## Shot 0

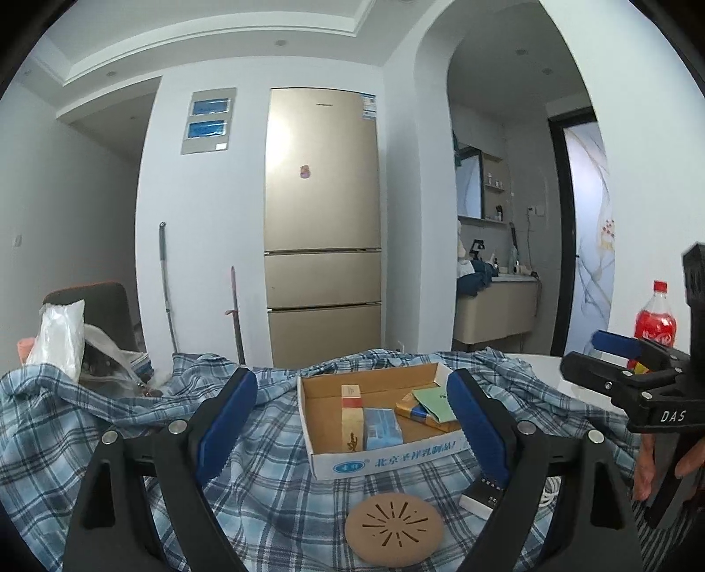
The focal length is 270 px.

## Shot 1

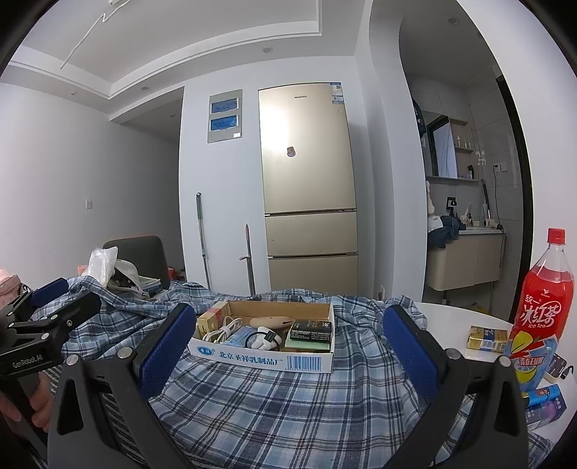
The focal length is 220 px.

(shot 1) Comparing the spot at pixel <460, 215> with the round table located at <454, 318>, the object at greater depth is the spot at pixel <460, 215>.
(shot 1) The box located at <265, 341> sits 0.34 metres from the camera.
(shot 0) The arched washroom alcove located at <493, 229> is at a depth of 1.96 metres.
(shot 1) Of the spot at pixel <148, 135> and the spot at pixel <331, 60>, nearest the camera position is the spot at pixel <331, 60>.
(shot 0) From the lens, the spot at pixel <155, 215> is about 1.33 metres away.
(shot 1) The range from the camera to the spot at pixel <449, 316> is 0.38 metres.
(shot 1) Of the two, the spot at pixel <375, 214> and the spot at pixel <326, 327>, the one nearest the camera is the spot at pixel <326, 327>.
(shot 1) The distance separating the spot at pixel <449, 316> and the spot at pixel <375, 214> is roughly 1.36 metres.
